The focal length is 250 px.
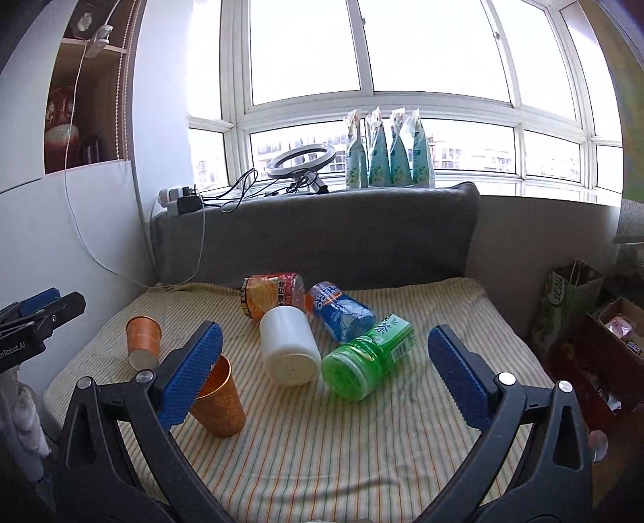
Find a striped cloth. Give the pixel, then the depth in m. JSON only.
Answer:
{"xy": [322, 451], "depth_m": 0.195}

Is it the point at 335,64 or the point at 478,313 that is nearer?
the point at 478,313

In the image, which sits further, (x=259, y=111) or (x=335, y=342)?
(x=259, y=111)

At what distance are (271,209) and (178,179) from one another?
1.688 feet

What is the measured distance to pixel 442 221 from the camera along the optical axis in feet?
1.60

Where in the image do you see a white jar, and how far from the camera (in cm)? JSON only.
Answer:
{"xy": [288, 346], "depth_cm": 27.1}

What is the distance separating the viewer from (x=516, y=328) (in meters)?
0.56

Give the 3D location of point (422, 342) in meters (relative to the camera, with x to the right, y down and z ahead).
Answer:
(0.150, 0.131, 0.336)

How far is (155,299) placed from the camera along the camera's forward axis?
540 mm

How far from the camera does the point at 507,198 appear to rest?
0.45 m

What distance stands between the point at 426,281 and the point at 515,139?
1.26 m

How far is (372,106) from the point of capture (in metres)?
1.10

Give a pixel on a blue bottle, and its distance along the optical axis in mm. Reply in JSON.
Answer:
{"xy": [342, 312], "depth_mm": 340}

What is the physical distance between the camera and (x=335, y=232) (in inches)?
20.85

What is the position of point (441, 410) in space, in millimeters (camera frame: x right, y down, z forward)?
(135, 178, 217)

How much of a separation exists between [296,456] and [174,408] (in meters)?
0.20

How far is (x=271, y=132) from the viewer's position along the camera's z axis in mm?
1246

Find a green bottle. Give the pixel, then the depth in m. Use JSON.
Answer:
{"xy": [368, 362], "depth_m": 0.247}

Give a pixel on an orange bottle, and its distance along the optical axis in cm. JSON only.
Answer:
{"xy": [270, 294], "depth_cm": 40.2}

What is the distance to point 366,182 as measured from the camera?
66.8 cm

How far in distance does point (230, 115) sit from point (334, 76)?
2.006ft

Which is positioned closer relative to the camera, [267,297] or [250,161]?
[267,297]
